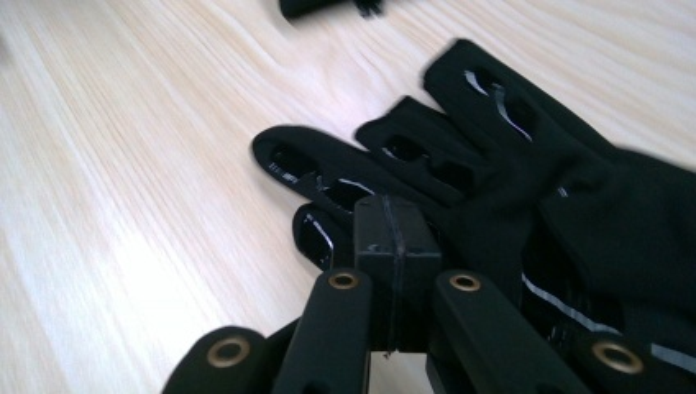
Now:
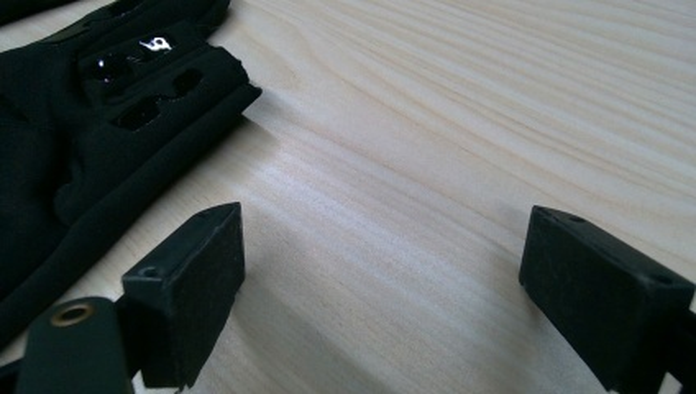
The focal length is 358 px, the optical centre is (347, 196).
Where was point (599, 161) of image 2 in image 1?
out of view
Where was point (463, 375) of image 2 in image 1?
out of view
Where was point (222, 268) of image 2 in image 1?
on the gripper
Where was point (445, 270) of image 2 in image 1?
out of view
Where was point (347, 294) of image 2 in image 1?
out of view
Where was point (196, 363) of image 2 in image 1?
on the gripper
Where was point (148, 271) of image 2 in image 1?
on the gripper
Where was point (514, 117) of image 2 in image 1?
out of view
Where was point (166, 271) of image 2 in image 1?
on the gripper
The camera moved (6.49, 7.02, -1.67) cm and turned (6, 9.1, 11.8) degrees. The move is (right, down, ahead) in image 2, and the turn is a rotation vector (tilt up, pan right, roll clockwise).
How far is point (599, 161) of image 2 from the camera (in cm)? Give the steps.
Same point in image 1: out of view, so can't triangulate
Depth ≈ 12.4 cm
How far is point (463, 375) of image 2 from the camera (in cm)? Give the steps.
Same point in image 1: out of view, so can't triangulate
Depth ≈ 9.2 cm
